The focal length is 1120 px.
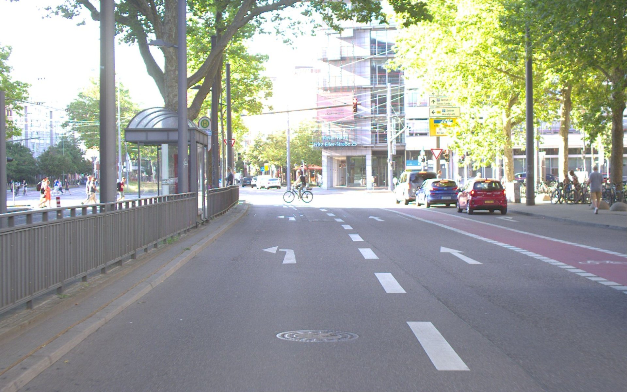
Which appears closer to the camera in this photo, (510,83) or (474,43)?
(474,43)

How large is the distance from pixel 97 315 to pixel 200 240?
12.9m

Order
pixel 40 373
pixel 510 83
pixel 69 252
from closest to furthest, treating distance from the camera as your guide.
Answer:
pixel 40 373, pixel 69 252, pixel 510 83

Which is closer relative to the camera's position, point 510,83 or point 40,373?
point 40,373

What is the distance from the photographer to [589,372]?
29.5 ft

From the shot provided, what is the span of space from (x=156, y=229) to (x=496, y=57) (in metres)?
45.2

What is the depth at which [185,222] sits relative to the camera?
80.0ft

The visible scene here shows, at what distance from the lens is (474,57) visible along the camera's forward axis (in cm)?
5761

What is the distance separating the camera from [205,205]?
29070mm

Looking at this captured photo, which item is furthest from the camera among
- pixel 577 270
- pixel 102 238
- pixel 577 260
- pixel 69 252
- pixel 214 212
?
pixel 214 212

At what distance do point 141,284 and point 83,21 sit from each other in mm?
25993

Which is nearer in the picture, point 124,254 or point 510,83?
point 124,254

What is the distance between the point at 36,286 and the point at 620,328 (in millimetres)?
5989

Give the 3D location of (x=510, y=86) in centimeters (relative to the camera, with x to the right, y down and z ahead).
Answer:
(1133, -595, 6367)

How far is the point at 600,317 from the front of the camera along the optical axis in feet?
41.6

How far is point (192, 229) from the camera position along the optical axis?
25.7 meters

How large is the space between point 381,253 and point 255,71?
121 ft

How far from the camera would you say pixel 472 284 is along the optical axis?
16246 millimetres

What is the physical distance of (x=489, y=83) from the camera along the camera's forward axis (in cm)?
6702

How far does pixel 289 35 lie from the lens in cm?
4811

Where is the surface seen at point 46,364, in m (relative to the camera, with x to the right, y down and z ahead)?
(-2.04, 1.32, 8.62)

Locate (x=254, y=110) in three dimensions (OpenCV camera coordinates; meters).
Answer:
(-3.08, -4.43, 60.94)

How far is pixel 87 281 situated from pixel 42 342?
166 inches
